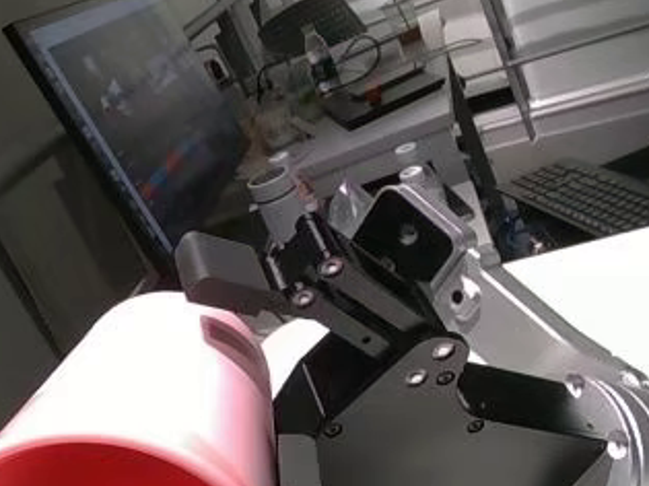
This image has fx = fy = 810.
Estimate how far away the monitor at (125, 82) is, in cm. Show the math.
Real size ≈ 35.9 cm
Edge pixels: (77, 5), (208, 215)
Apparent size = √((208 - 77)² + (215 - 5)²) = 248 px
Depth = focal length × real size / apparent size = 810 × 35.9 / 248 = 117.3 cm
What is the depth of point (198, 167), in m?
1.29
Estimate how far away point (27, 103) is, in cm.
171.5
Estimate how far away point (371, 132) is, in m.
1.54
